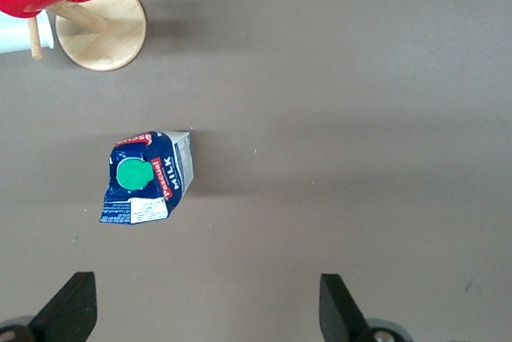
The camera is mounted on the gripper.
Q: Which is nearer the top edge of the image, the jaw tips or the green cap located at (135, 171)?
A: The green cap located at (135, 171) is nearer the top of the image than the jaw tips.
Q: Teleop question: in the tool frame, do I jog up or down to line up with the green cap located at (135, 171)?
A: Shift up.
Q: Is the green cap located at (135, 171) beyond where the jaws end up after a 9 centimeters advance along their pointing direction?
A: yes
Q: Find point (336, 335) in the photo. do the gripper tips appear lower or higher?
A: In the photo, the gripper tips appear higher than point (336, 335).
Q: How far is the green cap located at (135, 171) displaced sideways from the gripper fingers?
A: Best guess: 8.6 centimeters to the left.
